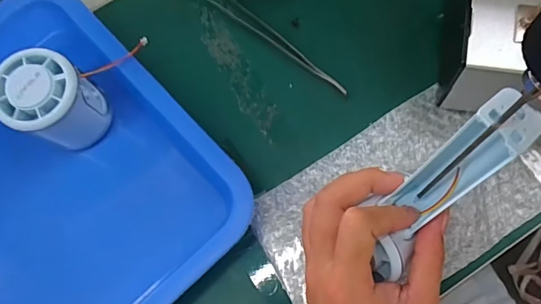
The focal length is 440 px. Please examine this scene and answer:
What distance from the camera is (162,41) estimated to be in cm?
37.9

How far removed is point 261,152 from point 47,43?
0.196 meters

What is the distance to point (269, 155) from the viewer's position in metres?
0.346

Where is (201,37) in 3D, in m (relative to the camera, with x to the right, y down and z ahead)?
(-0.055, -0.094, 0.381)

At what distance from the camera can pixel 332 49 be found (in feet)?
1.202

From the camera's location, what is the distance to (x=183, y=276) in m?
0.312

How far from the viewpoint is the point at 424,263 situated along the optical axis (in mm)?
246

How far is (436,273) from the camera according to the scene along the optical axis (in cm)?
24.5

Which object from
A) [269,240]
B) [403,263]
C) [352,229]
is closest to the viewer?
[352,229]

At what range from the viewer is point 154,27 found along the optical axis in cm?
38.5

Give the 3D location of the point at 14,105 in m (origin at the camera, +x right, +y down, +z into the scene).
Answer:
(-0.165, -0.030, 0.316)

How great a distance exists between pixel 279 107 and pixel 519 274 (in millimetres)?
851

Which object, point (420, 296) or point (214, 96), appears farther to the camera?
point (214, 96)

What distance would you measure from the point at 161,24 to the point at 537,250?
95.1 centimetres

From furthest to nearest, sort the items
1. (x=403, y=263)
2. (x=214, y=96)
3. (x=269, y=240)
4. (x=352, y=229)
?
(x=214, y=96) > (x=269, y=240) > (x=403, y=263) > (x=352, y=229)

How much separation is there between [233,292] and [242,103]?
14.6 centimetres

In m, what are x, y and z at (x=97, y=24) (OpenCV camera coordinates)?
(-0.129, -0.095, 0.359)

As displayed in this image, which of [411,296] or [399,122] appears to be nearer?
[411,296]

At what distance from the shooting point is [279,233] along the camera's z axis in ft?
1.072

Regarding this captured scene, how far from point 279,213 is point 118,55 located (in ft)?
0.549

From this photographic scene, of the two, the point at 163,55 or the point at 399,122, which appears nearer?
the point at 399,122

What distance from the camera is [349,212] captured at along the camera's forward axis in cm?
22.9

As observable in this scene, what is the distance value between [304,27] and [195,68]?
9.6 cm
